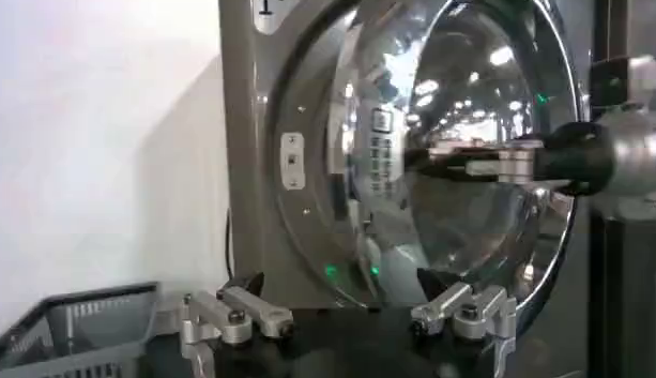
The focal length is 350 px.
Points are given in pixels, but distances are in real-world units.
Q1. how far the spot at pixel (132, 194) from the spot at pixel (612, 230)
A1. Best guess: 126.5 cm.

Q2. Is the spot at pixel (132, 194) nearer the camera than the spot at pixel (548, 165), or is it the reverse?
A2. Should be the spot at pixel (548, 165).

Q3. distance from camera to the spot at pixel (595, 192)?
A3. Approximately 33.3 cm.

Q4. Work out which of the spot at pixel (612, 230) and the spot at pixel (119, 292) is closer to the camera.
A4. It's the spot at pixel (612, 230).

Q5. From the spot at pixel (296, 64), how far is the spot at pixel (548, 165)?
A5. roughly 35.0 cm

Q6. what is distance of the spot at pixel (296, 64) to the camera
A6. It's 51.4 cm away.

